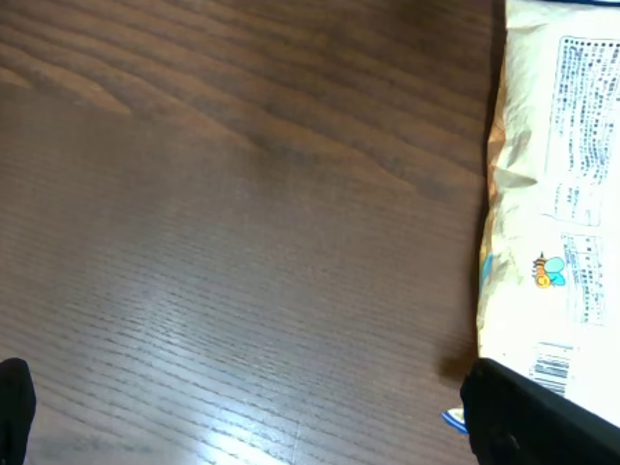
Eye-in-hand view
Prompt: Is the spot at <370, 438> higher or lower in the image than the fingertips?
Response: In the image, the spot at <370, 438> appears lower than the fingertips.

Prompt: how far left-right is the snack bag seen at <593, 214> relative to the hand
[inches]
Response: Maybe 6.2 inches to the right.

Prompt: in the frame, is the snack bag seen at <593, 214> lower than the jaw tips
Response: No.

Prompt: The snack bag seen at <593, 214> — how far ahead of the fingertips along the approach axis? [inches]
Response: Estimated 4.4 inches.

